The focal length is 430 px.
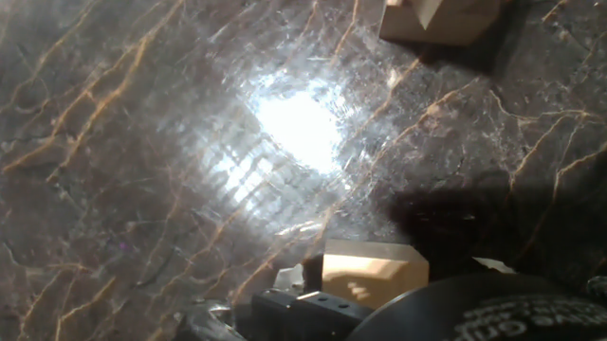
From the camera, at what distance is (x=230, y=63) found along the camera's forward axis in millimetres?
248

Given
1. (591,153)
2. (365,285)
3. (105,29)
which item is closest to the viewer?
(365,285)

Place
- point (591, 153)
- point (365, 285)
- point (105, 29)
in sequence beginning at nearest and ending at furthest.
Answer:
1. point (365, 285)
2. point (591, 153)
3. point (105, 29)

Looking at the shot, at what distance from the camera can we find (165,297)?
25.2 cm

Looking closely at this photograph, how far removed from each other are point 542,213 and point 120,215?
0.239 metres

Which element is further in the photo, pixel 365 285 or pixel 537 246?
pixel 537 246

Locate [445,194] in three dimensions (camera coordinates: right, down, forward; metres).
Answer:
(0.075, 0.012, 0.239)

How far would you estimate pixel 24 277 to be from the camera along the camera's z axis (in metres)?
0.259

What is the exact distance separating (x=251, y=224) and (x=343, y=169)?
0.062 meters

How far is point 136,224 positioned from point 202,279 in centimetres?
5.1

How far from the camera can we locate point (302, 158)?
9.66 inches

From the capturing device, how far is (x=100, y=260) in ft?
0.837

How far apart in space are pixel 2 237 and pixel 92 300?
0.068 metres

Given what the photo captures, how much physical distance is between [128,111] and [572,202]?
0.255m

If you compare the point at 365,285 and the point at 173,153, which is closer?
the point at 365,285

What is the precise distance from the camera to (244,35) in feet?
0.812

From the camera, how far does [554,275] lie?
23.4cm

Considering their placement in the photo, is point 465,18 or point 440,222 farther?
point 440,222

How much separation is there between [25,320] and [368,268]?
21.6cm

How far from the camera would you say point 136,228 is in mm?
253

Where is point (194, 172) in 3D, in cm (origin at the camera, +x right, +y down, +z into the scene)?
(-6.7, 0.0, 25.0)

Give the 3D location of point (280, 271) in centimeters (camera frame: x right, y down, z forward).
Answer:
(-1.6, 5.3, 23.1)

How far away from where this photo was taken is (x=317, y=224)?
24.5 cm
